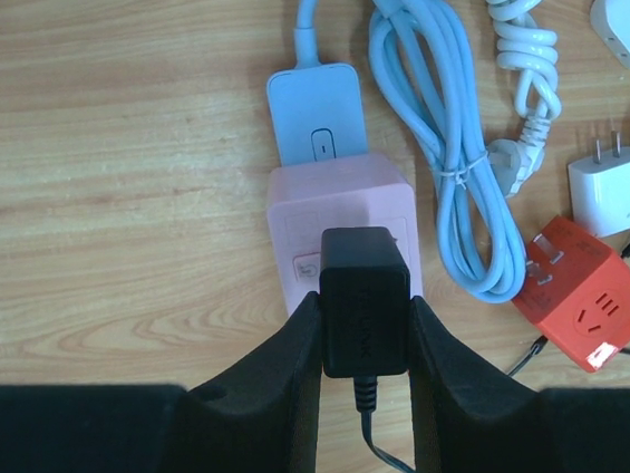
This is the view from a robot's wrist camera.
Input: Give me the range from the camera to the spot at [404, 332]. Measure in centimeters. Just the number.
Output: 13.2
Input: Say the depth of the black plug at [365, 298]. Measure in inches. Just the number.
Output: 5.1
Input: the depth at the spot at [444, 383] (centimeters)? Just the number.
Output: 7.7
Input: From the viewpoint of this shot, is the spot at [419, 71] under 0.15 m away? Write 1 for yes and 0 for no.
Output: 0
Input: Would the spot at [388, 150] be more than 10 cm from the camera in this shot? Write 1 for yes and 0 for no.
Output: 1
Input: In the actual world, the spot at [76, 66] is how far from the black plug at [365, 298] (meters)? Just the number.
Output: 0.198
